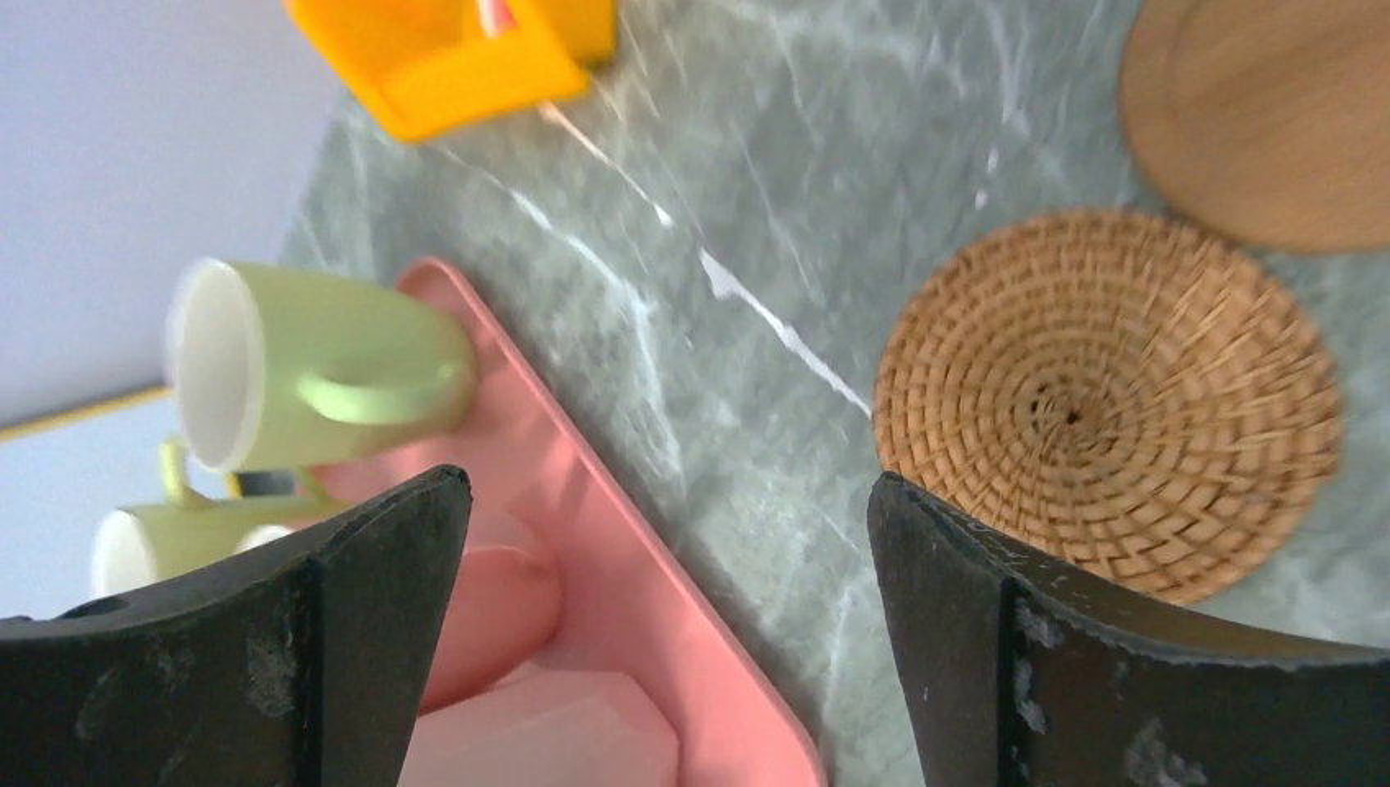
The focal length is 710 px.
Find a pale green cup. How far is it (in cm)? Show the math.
Pixel: (320, 368)
Opposite edges: (321, 274), (321, 463)
Span in the image = 463 - 274 = 189 px
Physical span ≈ 7.4 cm
Distance = focal length * physical span / span in the image = 710 * 7.4 / 189 = 27.8 cm
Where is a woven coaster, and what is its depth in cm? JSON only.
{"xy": [1107, 400], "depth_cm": 18.3}
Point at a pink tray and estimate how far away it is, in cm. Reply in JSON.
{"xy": [645, 630], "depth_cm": 27.3}
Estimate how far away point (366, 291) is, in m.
0.295
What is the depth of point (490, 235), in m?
0.331
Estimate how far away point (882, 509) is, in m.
0.139
